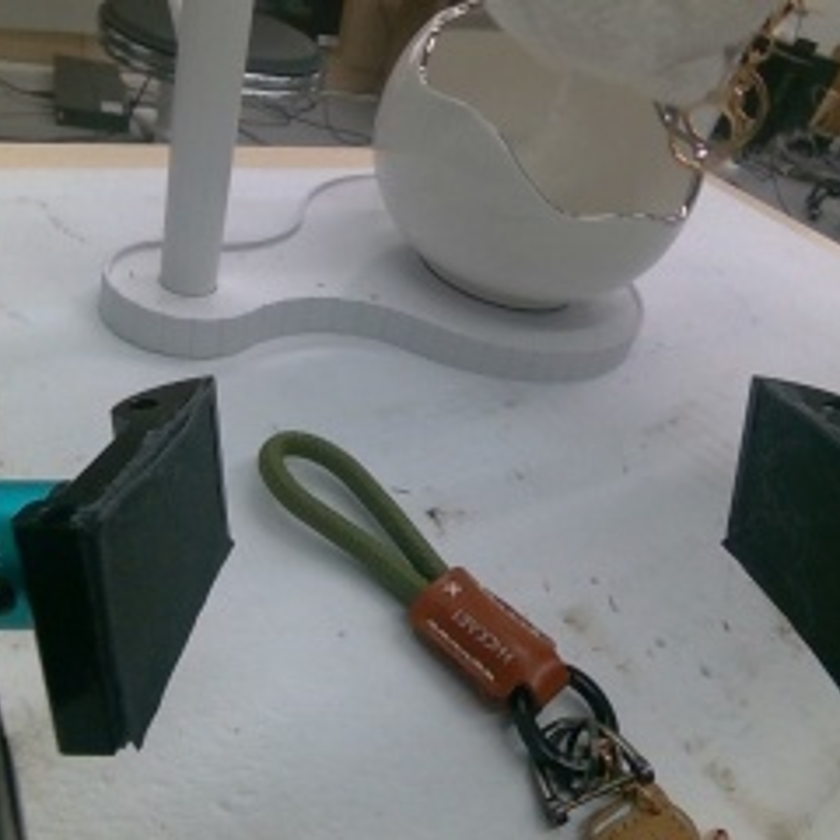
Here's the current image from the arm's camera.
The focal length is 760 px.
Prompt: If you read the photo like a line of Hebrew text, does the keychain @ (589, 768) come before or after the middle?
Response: Before.

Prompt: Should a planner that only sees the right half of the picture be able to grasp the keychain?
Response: Yes.

